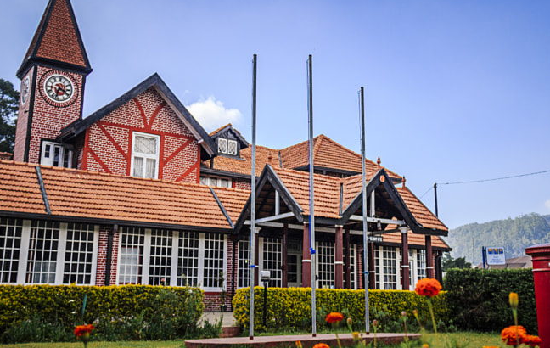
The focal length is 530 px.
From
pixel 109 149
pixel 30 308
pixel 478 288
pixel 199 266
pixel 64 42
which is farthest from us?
pixel 64 42

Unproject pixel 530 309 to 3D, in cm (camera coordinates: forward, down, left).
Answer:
(1395, 366, -690)

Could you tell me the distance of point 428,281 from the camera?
3.34 metres

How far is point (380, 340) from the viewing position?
1087cm

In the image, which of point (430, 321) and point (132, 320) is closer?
point (132, 320)

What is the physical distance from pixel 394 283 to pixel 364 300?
823 centimetres

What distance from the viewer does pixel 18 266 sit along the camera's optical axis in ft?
52.1

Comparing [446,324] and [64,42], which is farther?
[64,42]

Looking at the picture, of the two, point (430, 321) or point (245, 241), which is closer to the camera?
point (430, 321)

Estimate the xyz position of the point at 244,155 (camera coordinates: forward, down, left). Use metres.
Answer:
(31.53, -1.07, 1.77)

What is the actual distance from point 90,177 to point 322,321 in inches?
381

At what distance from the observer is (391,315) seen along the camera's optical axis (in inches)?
615

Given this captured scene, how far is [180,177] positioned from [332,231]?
850 centimetres

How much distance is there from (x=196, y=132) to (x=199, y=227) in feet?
25.6

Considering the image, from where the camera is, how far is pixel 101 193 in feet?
59.7

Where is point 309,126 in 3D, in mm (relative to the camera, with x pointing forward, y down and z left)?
(13452, -1196, -880)

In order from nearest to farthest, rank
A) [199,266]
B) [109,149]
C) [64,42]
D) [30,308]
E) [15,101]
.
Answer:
[30,308] → [199,266] → [109,149] → [64,42] → [15,101]

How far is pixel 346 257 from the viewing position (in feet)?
61.7

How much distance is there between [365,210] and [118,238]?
336 inches

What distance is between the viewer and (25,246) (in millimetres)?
16053

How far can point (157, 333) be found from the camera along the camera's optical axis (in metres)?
12.5

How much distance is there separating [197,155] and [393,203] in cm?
1134

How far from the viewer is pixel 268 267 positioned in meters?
20.6
